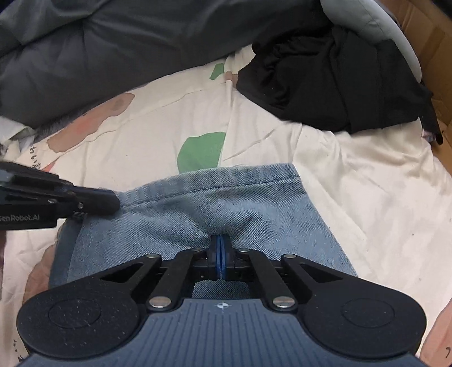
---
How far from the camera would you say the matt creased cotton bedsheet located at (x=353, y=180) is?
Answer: It's roughly 7.7 inches from the lens.
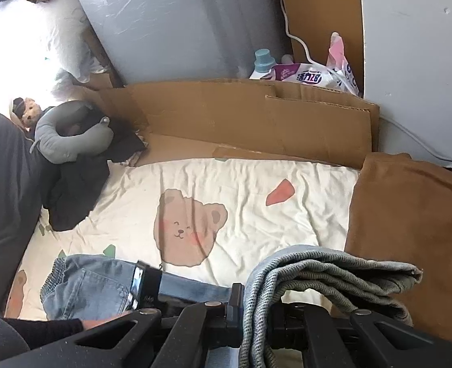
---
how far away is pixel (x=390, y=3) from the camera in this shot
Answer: It's about 14.9 inches away.
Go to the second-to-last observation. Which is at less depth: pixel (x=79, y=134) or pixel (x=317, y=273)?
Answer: Going with pixel (x=317, y=273).
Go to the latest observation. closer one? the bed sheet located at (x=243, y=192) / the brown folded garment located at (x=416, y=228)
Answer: Closer: the brown folded garment
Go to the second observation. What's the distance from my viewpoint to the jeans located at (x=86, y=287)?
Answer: Roughly 26.8 inches from the viewpoint.
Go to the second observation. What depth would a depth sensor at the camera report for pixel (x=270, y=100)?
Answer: Maybe 25.8 inches.
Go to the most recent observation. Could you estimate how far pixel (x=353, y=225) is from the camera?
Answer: It's 19.0 inches away.
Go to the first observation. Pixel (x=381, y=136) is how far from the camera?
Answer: About 8.2 inches.
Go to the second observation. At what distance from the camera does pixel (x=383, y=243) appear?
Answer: Approximately 17.6 inches.
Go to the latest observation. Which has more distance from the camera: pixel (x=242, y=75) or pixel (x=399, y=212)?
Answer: I'd go with pixel (x=242, y=75).
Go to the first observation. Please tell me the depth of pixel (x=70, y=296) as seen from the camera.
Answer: 2.0 inches from the camera.
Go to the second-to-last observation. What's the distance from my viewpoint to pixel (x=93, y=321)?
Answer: The depth is 1.7 inches.
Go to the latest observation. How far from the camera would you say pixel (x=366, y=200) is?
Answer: The depth is 19.3 inches.
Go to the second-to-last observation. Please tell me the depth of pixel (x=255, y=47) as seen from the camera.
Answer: 10.9 inches or so.
